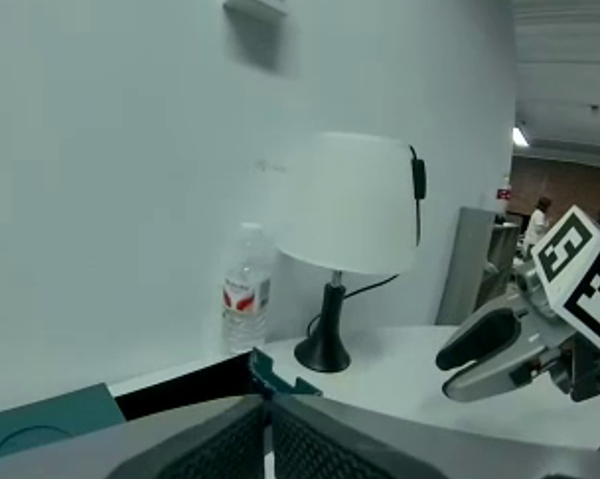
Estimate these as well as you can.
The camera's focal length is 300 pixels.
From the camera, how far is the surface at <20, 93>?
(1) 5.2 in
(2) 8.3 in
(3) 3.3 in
(2)

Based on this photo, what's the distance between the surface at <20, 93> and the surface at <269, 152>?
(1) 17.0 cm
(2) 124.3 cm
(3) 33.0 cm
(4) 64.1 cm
(3)

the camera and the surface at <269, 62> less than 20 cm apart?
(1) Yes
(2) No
(2)

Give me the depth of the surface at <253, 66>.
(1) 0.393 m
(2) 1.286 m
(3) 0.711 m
(1)

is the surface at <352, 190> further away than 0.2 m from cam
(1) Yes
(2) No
(1)

